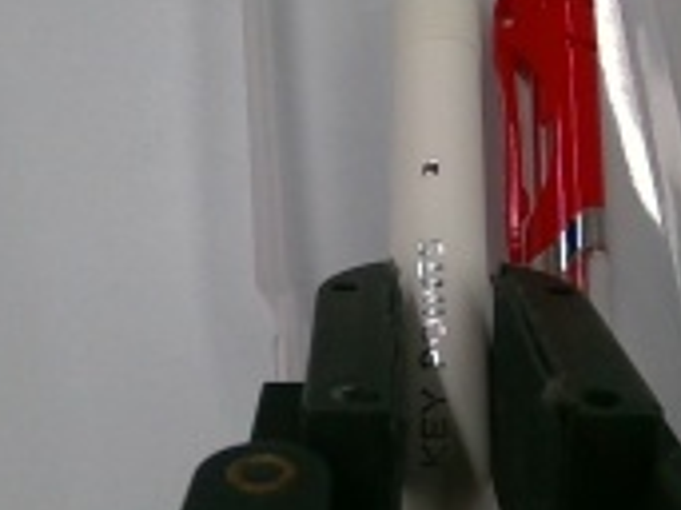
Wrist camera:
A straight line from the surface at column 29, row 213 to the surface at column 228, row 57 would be 4.1 centimeters long.
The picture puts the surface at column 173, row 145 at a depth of 14.1 centimeters.
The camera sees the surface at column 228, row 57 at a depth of 14.5 centimeters.
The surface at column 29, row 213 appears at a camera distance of 13.7 centimeters.
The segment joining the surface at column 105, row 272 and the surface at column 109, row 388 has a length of 1.8 centimeters.
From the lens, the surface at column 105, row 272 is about 13.4 centimeters away.
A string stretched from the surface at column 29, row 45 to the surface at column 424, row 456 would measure 10.1 centimeters.
